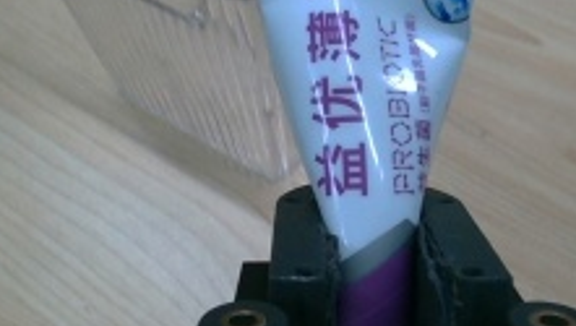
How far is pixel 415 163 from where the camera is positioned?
0.09 m

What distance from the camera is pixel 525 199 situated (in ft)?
0.76

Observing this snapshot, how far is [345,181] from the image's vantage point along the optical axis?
87 millimetres

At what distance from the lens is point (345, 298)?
0.09 m

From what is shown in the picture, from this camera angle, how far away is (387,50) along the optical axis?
85mm

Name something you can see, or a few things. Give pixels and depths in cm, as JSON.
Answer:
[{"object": "toothpaste tube", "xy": [363, 79], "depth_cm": 8.5}]

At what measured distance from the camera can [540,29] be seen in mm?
280

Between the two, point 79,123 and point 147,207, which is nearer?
point 147,207

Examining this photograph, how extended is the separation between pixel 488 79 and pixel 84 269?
0.649ft

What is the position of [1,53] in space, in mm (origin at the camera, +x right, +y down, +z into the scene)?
(-146, -56, 300)

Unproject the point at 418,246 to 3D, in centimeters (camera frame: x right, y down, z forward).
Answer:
(2.1, 1.3, 8.8)

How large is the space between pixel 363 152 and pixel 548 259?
163mm

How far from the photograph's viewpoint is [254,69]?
0.18 metres

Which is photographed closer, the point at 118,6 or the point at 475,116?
the point at 118,6

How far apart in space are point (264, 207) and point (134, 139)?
0.07 metres

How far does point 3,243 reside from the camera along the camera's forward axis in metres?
0.24

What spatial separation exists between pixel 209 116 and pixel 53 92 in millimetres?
102
